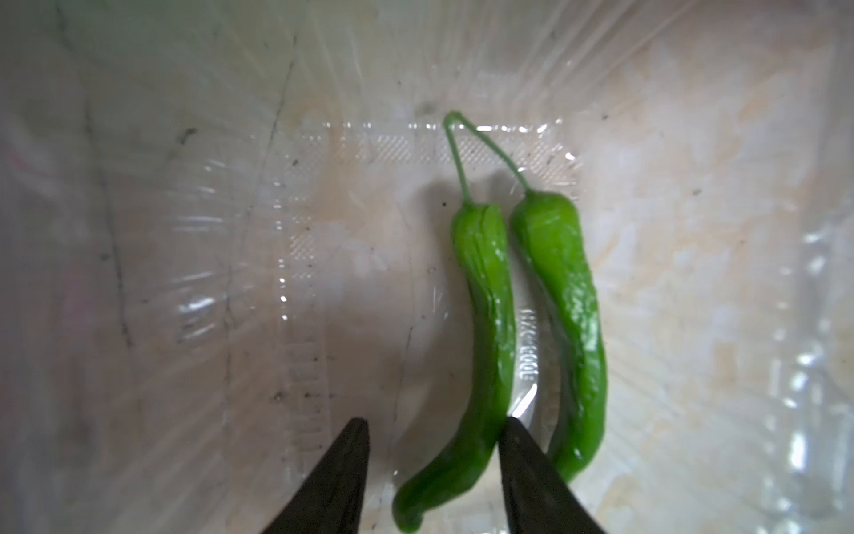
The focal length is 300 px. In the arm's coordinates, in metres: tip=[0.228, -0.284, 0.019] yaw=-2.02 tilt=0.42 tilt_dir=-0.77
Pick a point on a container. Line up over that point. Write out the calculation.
Container: pixel (232, 303)
Spot straight below the gripper: (425, 414)
Offset right in the picture ≈ -0.061 m
Offset up in the picture ≈ 0.039 m
Picture right, in the arm's axes = (cos(yaw), sin(yaw)) = (cos(-2.02), sin(-2.02)) = (-0.434, -0.901)
Picture up, in the arm's axes = (-sin(yaw), cos(yaw)) = (0.901, -0.434)
Move = offset right · picture right + offset up · picture up = -0.061 · (-0.434, -0.901) + 0.039 · (0.901, -0.434) = (0.062, 0.038) m
Goal = tip + move = (0.228, -0.284) + (0.062, 0.038) = (0.290, -0.246) m
Length of the move = √(0.062² + 0.038²) = 0.073 m
Lined up before moving (within 0.02 m)? 0.073 ≥ 0.02, so no
